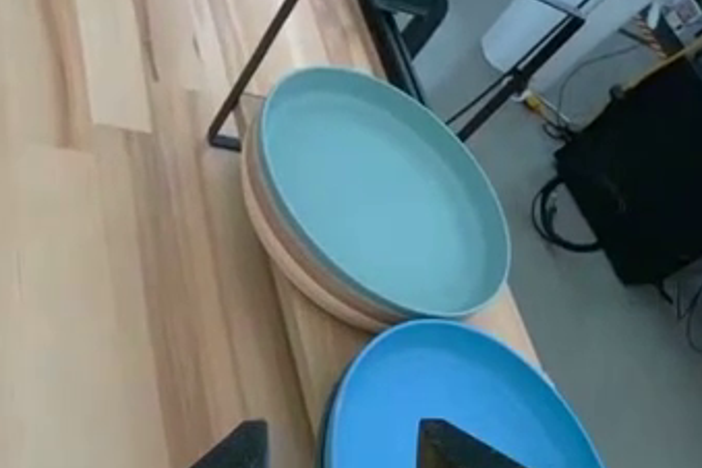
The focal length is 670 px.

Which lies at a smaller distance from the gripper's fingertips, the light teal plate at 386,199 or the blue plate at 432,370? The blue plate
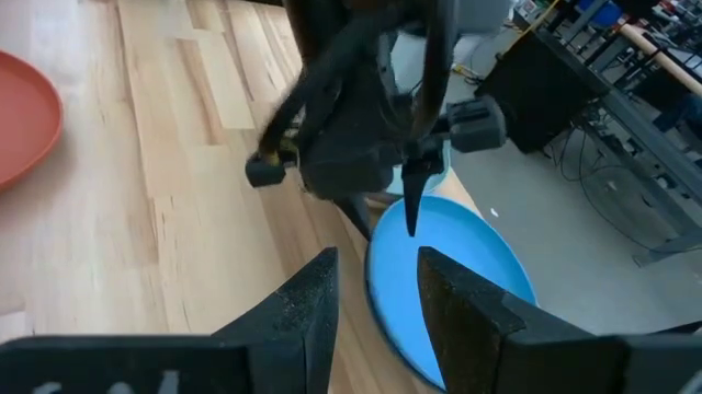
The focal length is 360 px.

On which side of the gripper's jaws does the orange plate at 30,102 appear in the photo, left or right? Left
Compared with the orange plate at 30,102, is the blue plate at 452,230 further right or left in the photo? Right
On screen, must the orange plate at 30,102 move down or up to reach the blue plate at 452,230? Down
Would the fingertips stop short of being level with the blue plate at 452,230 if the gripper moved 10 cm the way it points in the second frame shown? Yes
